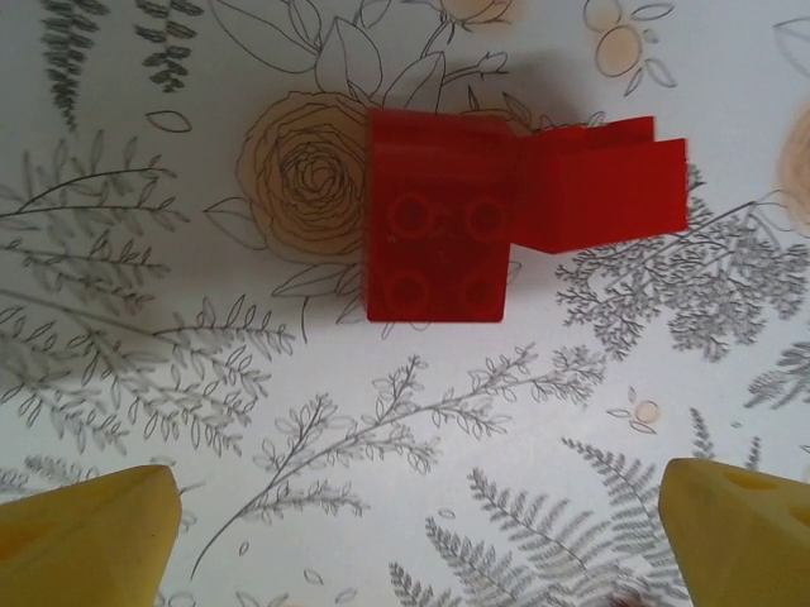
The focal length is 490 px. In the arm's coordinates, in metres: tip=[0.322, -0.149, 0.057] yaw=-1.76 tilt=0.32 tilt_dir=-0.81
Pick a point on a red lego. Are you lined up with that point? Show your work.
Red lego: pixel (439, 170)
Going straight down, the gripper lands at: (387, 402)
Offset right in the picture ≈ 0.010 m
Offset up in the picture ≈ 0.060 m
Picture right, in the arm's axes = (cos(yaw), sin(yaw)) = (cos(-1.76), sin(-1.76)) = (-0.188, -0.982)
Picture up, in the arm's axes = (-sin(yaw), cos(yaw)) = (0.982, -0.188)
Move = offset right × picture right + offset up × picture up = 0.010 × (-0.188, -0.982) + 0.060 × (0.982, -0.188) = (0.057, -0.021) m
New position = tip + move = (0.322, -0.149) + (0.057, -0.021) = (0.379, -0.170) m
Length of the move = √(0.057² + (-0.021)²) = 0.061 m
Lined up (within 0.02 m)? 0.061 ≥ 0.02, so no
